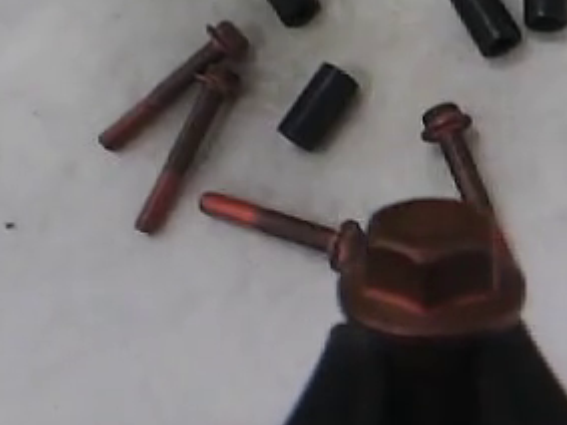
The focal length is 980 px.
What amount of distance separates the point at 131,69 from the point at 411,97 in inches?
5.06

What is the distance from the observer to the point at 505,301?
9.9 centimetres

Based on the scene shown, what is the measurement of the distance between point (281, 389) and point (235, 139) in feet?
0.337

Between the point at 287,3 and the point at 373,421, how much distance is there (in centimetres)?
33.0

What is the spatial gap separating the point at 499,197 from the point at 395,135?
0.162 ft

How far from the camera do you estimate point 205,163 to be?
41.1 cm

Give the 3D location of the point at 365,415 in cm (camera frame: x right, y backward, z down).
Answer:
(0.7, -9.0, 1.8)

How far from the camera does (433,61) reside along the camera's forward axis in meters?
0.386

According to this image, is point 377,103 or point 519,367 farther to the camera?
point 377,103

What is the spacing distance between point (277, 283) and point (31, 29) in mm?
177

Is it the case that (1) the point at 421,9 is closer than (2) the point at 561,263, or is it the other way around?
(2) the point at 561,263

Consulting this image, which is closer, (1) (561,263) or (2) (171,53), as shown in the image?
(1) (561,263)

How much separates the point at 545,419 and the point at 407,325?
1.8cm

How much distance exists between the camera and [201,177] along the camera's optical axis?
410mm

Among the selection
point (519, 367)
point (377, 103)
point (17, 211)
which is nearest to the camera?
point (519, 367)

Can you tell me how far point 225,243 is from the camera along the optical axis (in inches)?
15.63

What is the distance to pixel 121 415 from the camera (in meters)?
0.393

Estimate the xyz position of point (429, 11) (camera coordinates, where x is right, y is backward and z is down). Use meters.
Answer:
(0.059, -0.393, -0.082)

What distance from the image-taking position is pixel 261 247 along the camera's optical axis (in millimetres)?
391

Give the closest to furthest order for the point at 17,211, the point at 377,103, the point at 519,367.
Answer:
1. the point at 519,367
2. the point at 377,103
3. the point at 17,211

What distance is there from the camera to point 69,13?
0.459 m

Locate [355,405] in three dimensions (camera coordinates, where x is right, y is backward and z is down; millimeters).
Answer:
(7, -91, 17)

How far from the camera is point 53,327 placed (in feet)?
1.360
